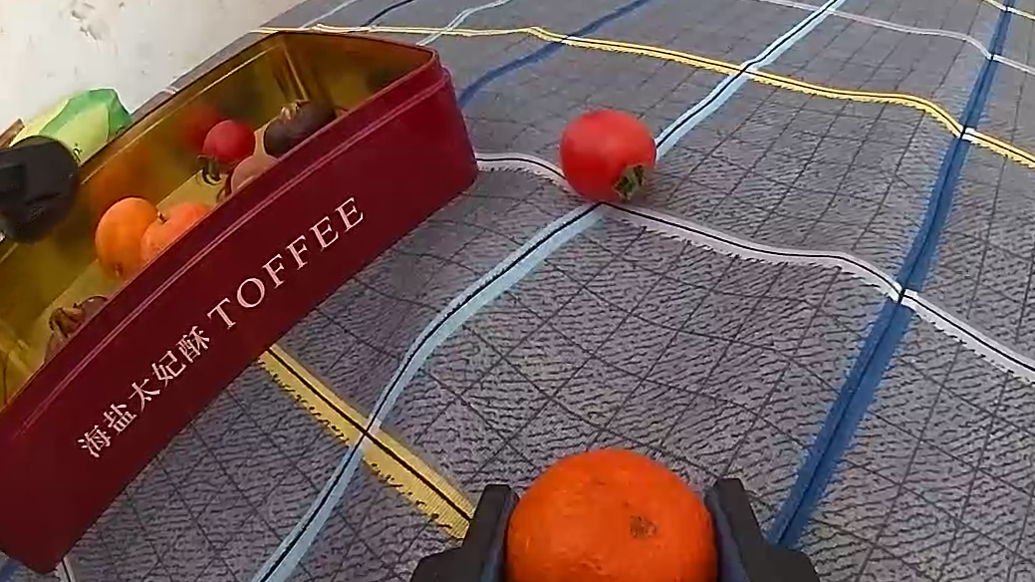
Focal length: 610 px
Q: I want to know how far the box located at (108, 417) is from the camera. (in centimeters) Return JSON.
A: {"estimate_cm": 13.8}
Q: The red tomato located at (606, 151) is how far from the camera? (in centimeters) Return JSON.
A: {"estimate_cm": 18.4}
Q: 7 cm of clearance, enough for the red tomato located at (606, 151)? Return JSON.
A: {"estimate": true}
